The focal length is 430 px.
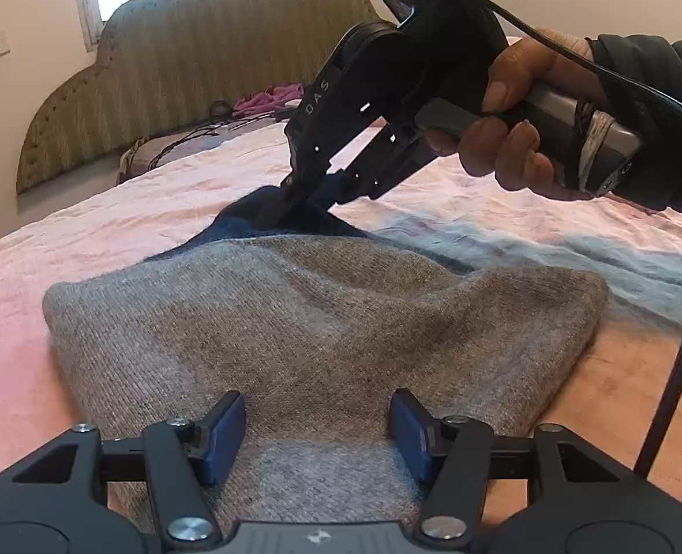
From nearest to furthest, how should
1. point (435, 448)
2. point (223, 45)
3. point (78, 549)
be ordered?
point (78, 549), point (435, 448), point (223, 45)

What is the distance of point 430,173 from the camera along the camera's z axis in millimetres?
442

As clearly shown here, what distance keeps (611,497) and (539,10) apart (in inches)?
95.19

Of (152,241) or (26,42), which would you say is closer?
(152,241)

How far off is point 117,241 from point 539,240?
407mm

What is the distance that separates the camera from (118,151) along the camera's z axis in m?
1.349

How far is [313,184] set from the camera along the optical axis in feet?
0.841

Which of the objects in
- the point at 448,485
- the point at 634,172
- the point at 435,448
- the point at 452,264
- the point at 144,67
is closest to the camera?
the point at 448,485

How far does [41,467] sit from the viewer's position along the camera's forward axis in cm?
6.8

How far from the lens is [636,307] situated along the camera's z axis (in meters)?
0.215

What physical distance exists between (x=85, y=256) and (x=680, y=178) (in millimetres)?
510

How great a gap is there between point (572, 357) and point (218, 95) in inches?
64.93

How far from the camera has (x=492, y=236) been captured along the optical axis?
1.003ft

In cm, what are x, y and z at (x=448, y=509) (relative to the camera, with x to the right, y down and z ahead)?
(1.9, 3.9, 6.5)

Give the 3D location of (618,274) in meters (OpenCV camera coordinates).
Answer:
(0.184, -0.004, 0.244)

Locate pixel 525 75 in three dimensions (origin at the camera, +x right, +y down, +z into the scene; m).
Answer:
(0.091, -0.099, 0.182)

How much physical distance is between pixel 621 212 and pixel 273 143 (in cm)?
56.0

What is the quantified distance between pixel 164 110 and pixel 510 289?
1.534 metres

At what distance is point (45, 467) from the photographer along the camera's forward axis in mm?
68

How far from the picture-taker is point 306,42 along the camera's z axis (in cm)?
172.8

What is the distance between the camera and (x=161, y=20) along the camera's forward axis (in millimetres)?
1277

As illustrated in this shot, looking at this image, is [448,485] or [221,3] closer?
[448,485]
